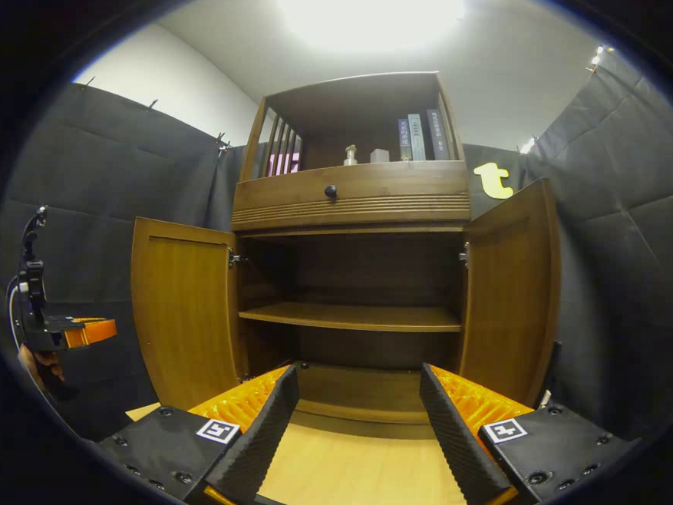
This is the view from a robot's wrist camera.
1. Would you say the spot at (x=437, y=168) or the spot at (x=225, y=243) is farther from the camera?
The spot at (x=225, y=243).
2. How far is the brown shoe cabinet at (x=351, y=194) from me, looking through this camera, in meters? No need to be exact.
0.50 metres.
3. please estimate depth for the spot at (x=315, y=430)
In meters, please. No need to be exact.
0.49 metres.
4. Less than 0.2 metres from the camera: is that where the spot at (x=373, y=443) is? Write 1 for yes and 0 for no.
0
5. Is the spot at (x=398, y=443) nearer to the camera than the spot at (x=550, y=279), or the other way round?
The spot at (x=550, y=279).
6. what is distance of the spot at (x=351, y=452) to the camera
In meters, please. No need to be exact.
0.40 metres.
